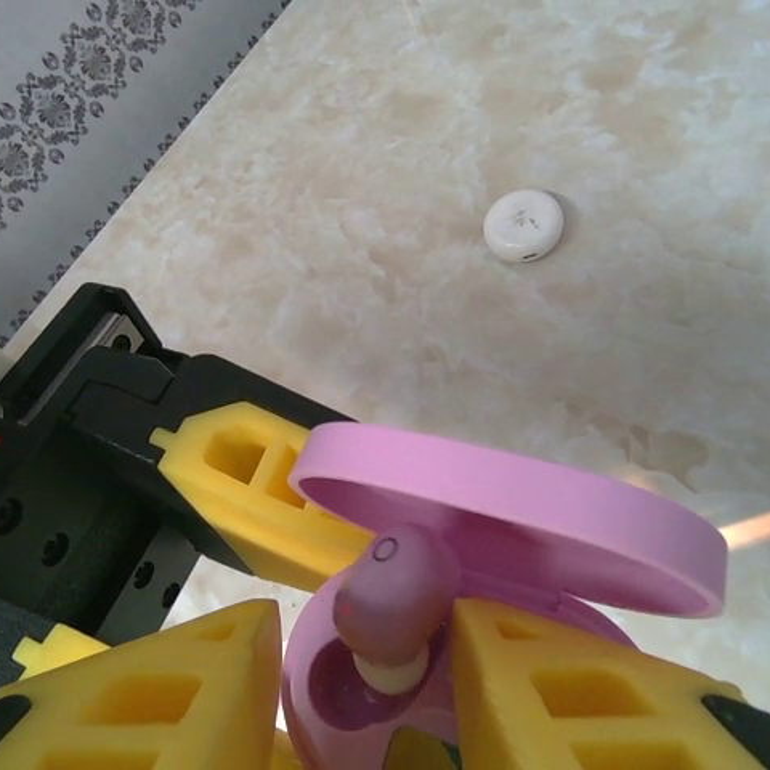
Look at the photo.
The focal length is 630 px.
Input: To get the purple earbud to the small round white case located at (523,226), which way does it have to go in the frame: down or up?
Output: up
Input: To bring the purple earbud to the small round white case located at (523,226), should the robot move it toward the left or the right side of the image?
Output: right
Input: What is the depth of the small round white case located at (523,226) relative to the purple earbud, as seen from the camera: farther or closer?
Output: farther
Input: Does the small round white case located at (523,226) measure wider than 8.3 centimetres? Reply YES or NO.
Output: NO
